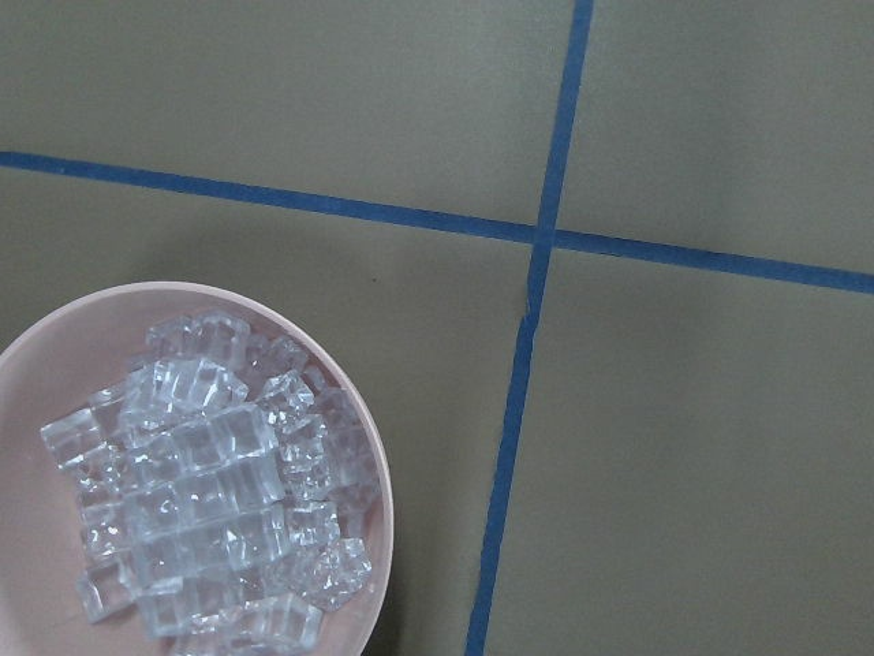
gripper aperture needed for the ice located at (104, 595)? I need it in m. A rough figure will do. Around 0.02 meters
The pink bowl is how far from the camera? I need it in m. A rough figure will do. Around 0.30 meters
